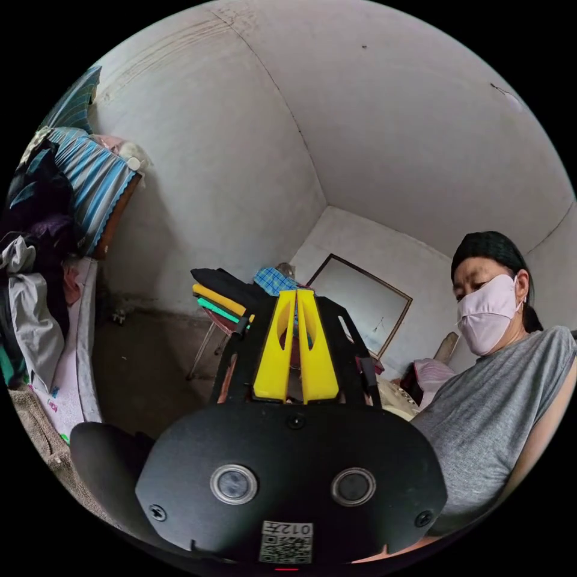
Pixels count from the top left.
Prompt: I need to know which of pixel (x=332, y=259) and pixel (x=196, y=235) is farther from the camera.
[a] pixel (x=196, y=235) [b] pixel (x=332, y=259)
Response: b

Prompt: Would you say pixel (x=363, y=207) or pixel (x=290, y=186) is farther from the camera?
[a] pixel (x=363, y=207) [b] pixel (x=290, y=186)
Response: a

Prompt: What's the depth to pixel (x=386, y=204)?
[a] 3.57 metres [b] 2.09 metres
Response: b

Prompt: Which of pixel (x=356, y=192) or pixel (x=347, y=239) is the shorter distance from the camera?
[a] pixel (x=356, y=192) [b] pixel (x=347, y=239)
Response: a

